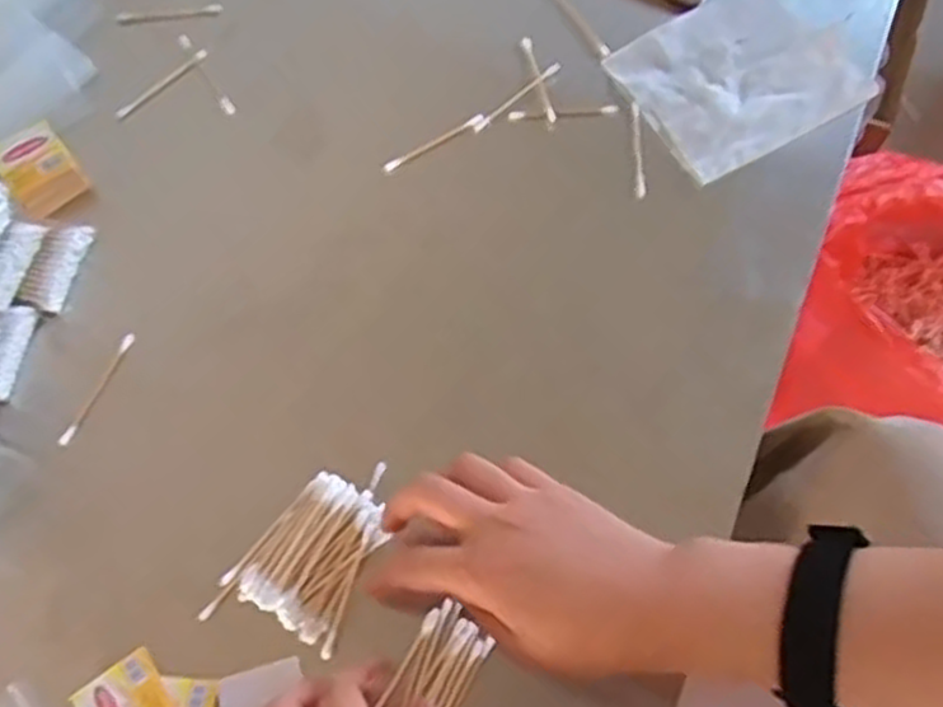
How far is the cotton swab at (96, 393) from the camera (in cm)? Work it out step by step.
Edge pixels: (133, 333), (61, 447)
Physical size ≈ 7.8 cm
Size in the image = sqrt((133 - 61)^2 + (447 - 333)^2) = 135 px
Focal length ≈ 950 px
Depth = focal length * physical size / size in the image = 950 * 7.8 / 135 = 54.9 cm
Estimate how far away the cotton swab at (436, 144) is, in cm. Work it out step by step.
Edge pixels: (383, 173), (489, 117)
Physical size ≈ 7.8 cm
Size in the image = sqrt((489 - 383)^2 + (173 - 117)^2) = 120 px
Depth = focal length * physical size / size in the image = 950 * 7.8 / 120 = 61.8 cm
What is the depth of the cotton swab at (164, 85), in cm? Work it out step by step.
Edge pixels: (116, 119), (208, 51)
Physical size ≈ 7.7 cm
Size in the image = sqrt((208 - 116)^2 + (119 - 51)^2) = 114 px
Depth = focal length * physical size / size in the image = 950 * 7.7 / 114 = 64.2 cm
